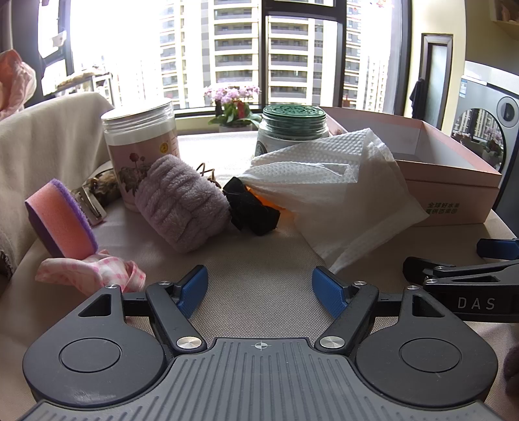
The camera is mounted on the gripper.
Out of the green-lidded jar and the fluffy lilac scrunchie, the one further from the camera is the green-lidded jar.
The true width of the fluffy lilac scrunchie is 5.6 cm.
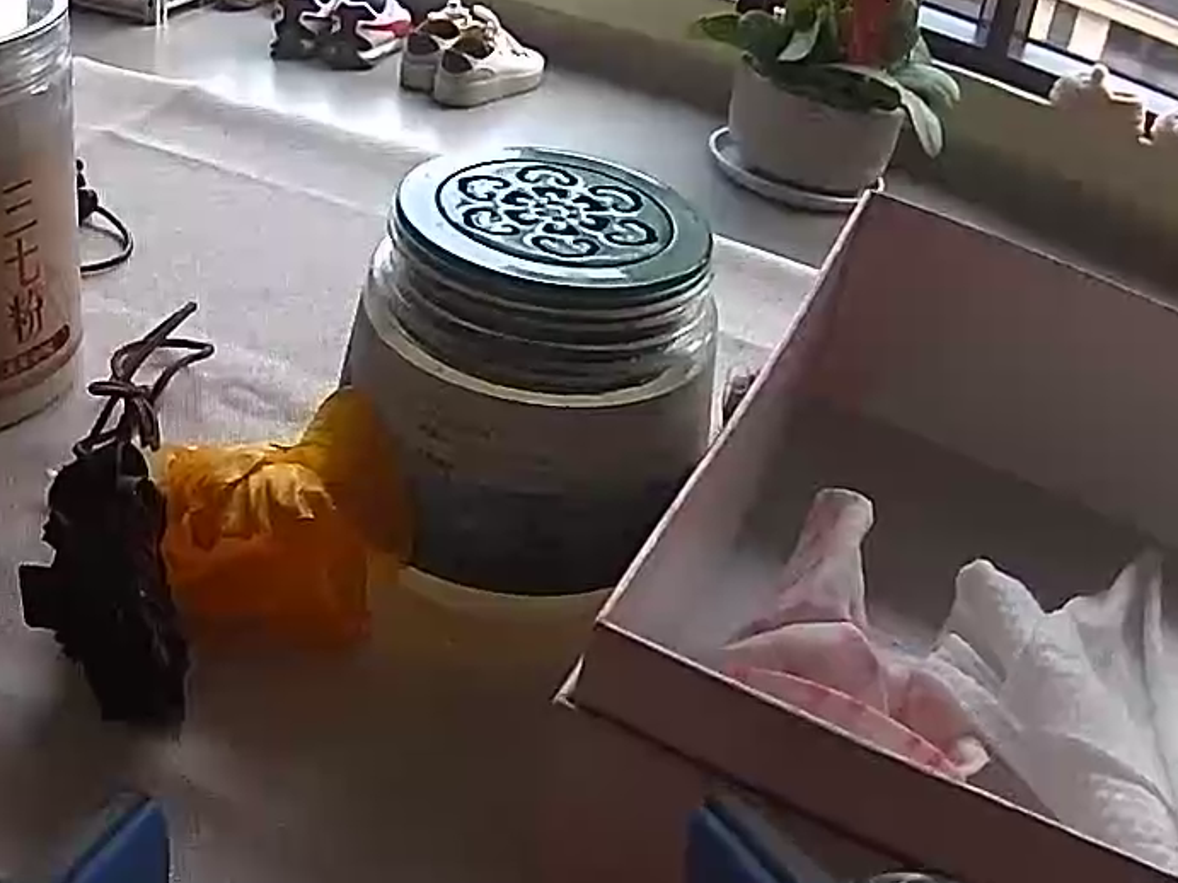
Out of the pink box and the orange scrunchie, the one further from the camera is the pink box.
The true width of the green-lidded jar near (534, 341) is 7.5 cm.
